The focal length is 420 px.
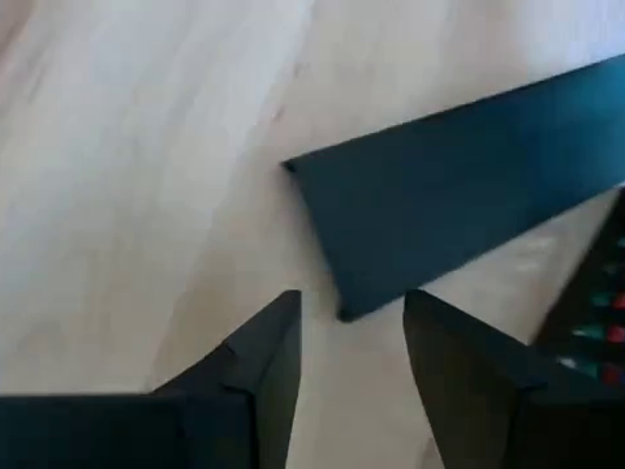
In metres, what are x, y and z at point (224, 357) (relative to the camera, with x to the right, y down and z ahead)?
(-0.014, 0.020, 0.068)

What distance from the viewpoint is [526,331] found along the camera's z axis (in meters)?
0.17

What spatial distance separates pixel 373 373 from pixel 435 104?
0.10 metres

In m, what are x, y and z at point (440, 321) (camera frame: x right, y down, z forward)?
(0.026, 0.017, 0.084)

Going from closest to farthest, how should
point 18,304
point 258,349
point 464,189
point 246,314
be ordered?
point 258,349, point 18,304, point 246,314, point 464,189

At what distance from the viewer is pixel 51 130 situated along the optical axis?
109mm

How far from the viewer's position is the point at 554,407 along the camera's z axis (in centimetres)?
5.1

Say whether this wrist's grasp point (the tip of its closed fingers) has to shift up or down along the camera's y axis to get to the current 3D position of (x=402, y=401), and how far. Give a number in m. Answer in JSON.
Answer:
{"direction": "down", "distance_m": 0.039}

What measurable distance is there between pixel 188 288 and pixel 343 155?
2.51 inches

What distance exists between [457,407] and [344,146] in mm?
89

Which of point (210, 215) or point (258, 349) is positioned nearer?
point (258, 349)

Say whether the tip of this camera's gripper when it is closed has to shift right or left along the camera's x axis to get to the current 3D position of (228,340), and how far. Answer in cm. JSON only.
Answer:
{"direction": "left", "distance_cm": 2.8}

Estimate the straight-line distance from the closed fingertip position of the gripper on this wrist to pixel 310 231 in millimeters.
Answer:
37

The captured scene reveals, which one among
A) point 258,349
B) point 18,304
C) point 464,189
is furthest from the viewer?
point 464,189

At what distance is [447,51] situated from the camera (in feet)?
0.53

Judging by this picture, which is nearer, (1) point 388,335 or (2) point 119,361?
(2) point 119,361

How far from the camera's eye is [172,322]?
118 mm

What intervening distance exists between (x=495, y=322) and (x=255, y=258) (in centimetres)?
9.8

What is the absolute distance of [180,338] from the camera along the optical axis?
0.12m

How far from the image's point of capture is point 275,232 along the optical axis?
0.431ft

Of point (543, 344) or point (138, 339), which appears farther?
point (543, 344)

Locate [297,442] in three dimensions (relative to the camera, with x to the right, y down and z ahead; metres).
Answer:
(-0.005, 0.065, 0.131)

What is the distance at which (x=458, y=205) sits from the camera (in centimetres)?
15.4

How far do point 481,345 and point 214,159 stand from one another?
0.09 meters

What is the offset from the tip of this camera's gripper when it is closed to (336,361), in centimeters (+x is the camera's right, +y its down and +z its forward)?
(-0.5, 2.1, 2.9)

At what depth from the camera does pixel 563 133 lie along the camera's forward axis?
0.566 ft

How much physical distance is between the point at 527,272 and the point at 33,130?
174mm
